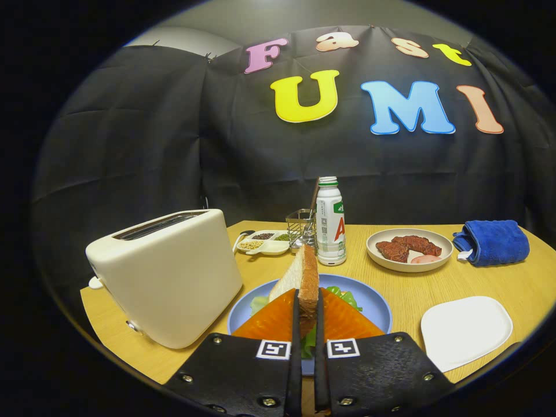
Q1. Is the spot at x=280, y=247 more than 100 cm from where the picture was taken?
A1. No

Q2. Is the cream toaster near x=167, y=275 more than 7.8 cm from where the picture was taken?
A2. Yes

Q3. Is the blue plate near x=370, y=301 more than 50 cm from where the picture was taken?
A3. No

